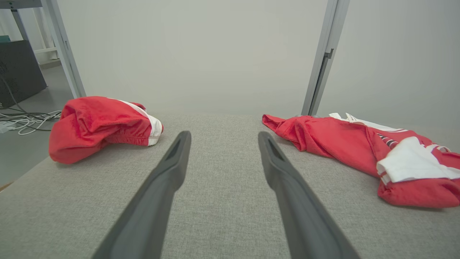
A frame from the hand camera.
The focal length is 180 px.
> Depth reading at the garment at pixel <101, 121>, in inches?
10.0 inches
> Give your best guess for how wide the garment at pixel <101, 121> is. Use inches.
3.3 inches
